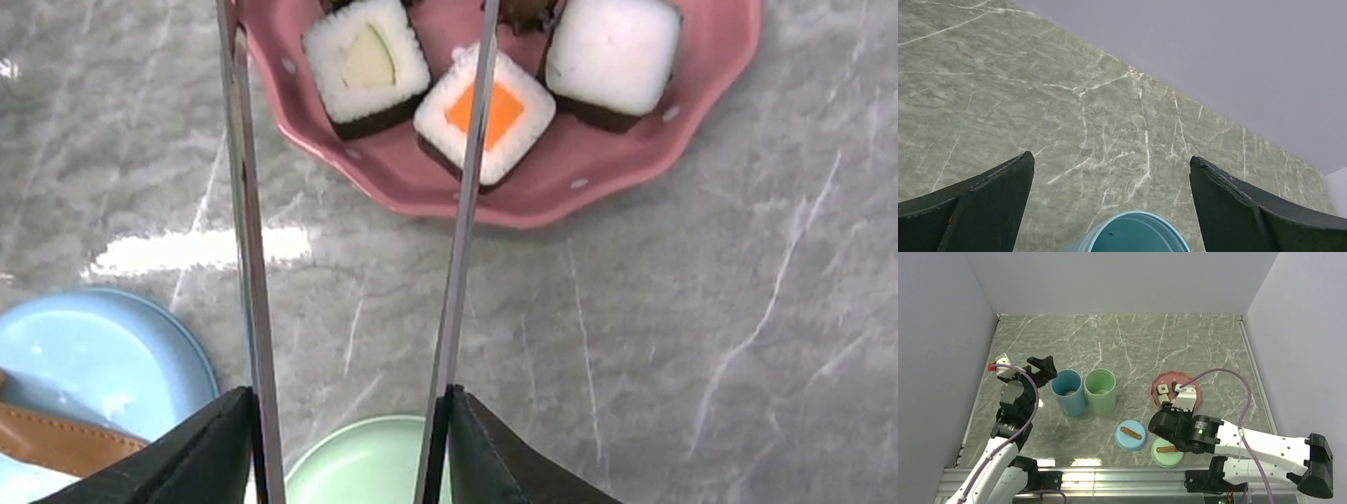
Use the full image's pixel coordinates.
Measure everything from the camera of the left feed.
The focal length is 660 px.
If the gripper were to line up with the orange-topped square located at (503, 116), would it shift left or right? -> right
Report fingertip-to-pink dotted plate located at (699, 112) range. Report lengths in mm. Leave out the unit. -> 179
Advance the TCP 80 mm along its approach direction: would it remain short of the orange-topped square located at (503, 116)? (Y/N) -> Y
